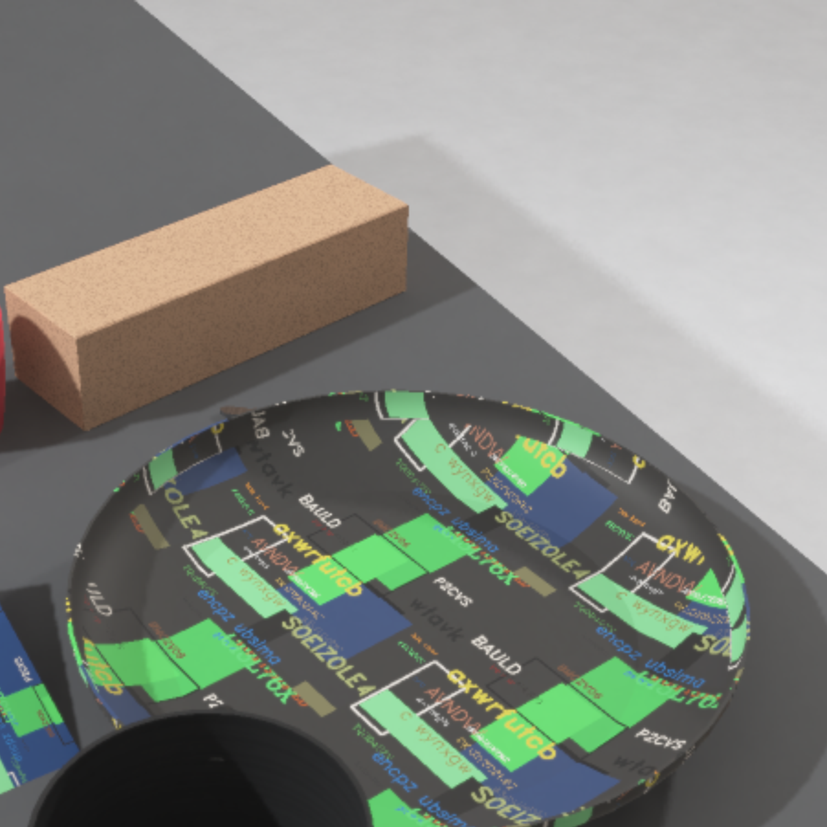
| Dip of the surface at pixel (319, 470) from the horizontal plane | 22° |
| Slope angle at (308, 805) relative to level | 89° |
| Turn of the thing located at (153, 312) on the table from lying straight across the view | 43° |
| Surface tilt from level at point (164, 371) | 90° |
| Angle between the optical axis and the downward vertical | 56° |
